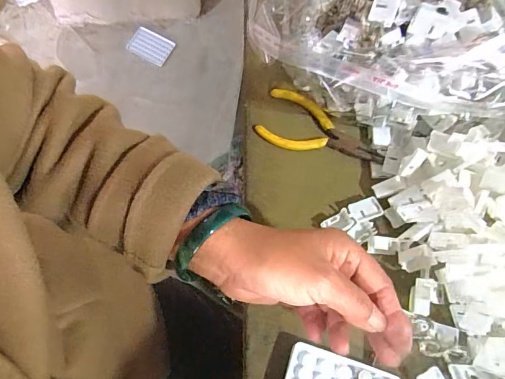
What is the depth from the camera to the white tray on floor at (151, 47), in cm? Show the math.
Edge pixels: (132, 36), (169, 56)
Actual size parallel to the image plane ≈ 13.5 cm
Apparent size = √((169 - 132)² + (56 - 36)²) = 42 px
Focal length ≈ 380 px
Depth = focal length × actual size / apparent size = 380 × 13.5 / 42 = 122.1 cm
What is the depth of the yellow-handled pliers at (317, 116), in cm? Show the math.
Edge pixels: (253, 126), (383, 160)
Actual size parallel to the image plane ≈ 13.3 cm
Apparent size = √((383 - 253)² + (160 - 126)²) = 134 px
Depth = focal length × actual size / apparent size = 380 × 13.3 / 134 = 37.7 cm
